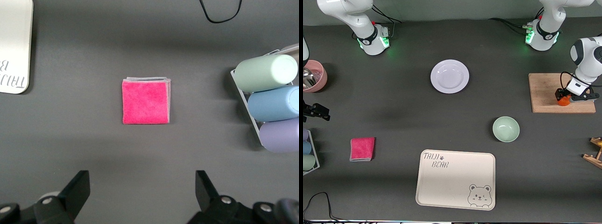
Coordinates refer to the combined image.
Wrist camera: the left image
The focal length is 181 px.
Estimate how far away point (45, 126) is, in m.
0.492
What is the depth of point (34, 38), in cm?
47.2
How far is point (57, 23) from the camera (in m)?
0.467
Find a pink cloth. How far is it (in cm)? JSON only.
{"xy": [144, 101], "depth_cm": 46.2}
